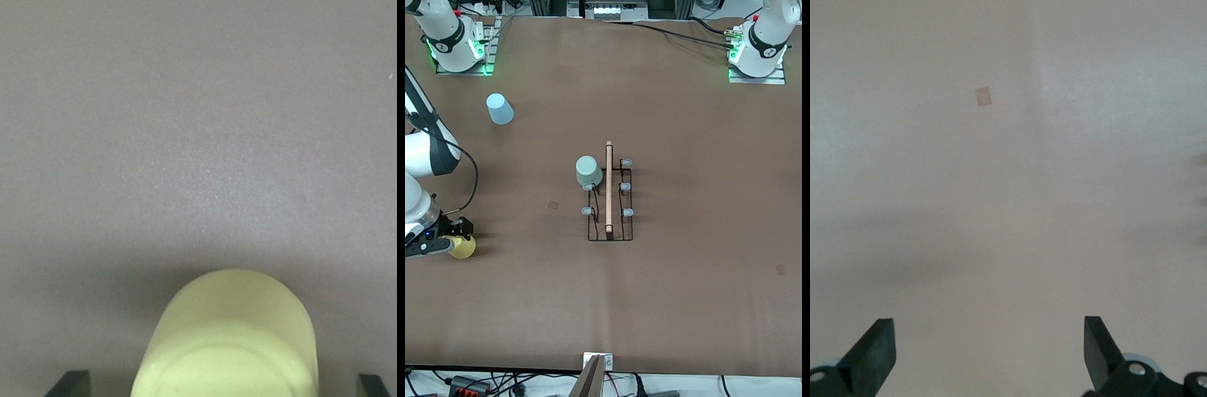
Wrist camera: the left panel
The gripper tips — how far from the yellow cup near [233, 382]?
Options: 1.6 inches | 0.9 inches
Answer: 1.6 inches
